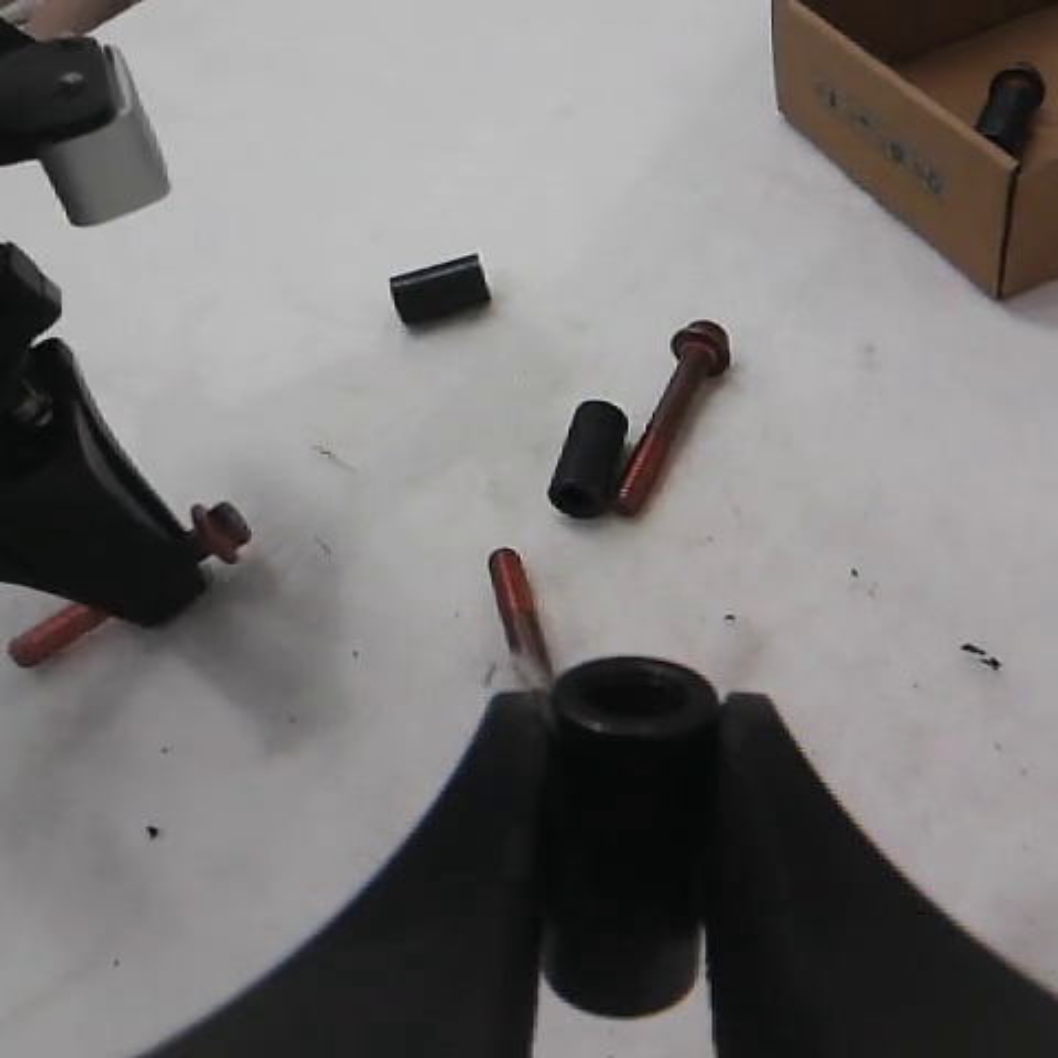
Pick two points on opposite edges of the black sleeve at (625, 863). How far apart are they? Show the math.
Actual span ≈ 3.7 cm
Opposite edges: (617, 1017), (638, 656)
Span in the image = √((638 - 617)² + (1017 - 656)²) = 362 px
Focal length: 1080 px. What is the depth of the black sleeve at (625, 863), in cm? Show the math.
Depth = focal length × actual span / span in the image = 1080 × 3.7 / 362 = 11.0 cm
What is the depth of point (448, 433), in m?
0.354
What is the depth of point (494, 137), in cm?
47.4
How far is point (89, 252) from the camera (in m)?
0.460
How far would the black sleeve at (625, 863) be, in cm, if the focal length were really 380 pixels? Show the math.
Depth = focal length × actual span / span in the image = 380 × 3.7 / 362 = 3.9 cm
